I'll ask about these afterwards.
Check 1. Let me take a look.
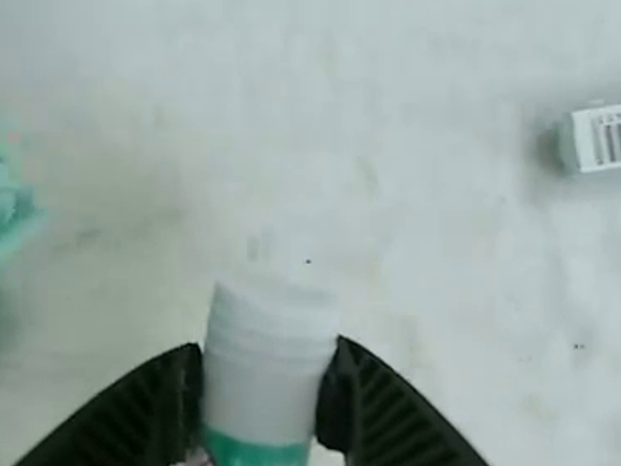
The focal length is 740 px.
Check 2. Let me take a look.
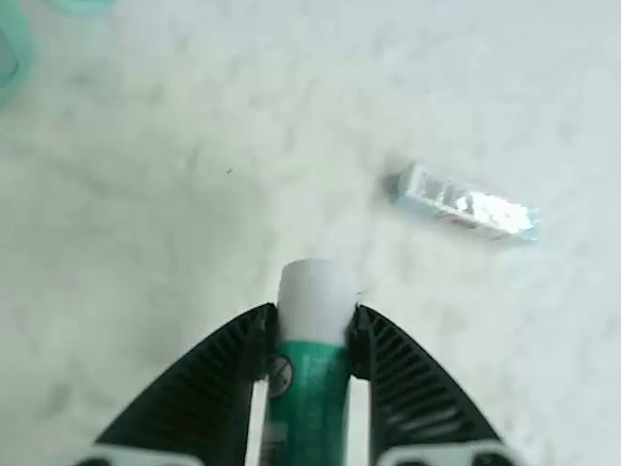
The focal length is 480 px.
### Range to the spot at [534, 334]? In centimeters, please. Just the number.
21.0

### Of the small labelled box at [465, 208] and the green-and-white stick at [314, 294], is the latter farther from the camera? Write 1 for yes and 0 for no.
0

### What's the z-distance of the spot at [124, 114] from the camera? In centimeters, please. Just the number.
19.9

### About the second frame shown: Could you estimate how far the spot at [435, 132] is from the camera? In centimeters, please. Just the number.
22.0

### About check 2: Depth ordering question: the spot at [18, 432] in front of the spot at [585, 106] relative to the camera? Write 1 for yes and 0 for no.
1

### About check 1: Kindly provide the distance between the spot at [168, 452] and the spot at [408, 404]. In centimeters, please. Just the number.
3.8

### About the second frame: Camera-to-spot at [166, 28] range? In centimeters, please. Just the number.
20.8

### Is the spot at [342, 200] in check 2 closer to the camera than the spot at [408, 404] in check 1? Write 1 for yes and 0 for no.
0

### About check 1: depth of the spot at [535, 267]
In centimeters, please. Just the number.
20.6

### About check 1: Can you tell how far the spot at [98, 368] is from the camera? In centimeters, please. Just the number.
21.8

